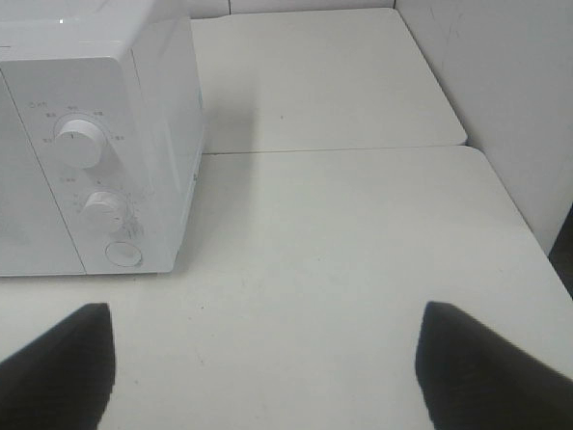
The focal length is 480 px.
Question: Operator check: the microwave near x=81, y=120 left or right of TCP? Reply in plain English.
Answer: Horizontally, the microwave near x=81, y=120 is offset from the gripper to the left.

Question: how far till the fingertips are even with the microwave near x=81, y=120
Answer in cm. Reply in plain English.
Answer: The approach-axis offset between the TCP and the microwave near x=81, y=120 is 29.1cm.

